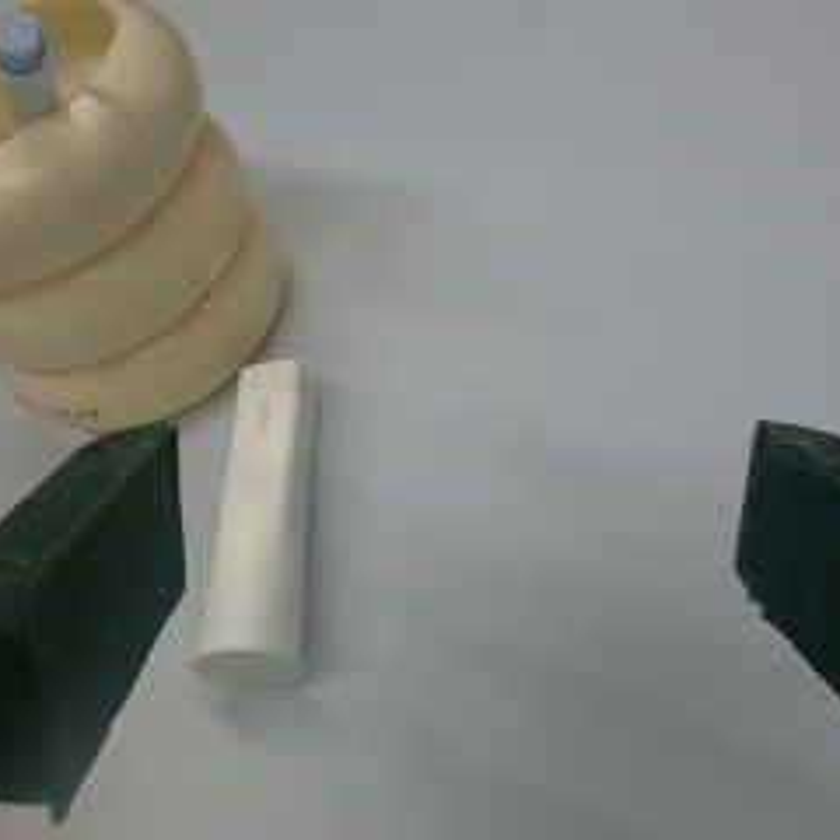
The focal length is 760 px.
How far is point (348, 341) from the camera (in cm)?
24.5
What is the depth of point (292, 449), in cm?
20.4
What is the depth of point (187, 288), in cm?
21.0
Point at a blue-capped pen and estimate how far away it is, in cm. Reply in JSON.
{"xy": [15, 43], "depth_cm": 15.4}
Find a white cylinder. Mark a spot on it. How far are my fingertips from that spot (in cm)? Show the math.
Where the fingertips would meet: pixel (449, 476), depth: about 11.2 cm
White cylinder: pixel (257, 516), depth: about 19.1 cm
Forward = object depth - fingertip depth = 19.1 - 11.2 = 7.9 cm
Right of the fingertips: about -4.2 cm
Down from the fingertips: about 1.6 cm
Total distance = sqrt(forward^2 + right^2 + down^2) = sqrt(7.9^2 + (-4.2)^2 + 1.6^2) = 9.1 cm
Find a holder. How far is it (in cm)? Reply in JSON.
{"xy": [50, 225], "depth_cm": 17.7}
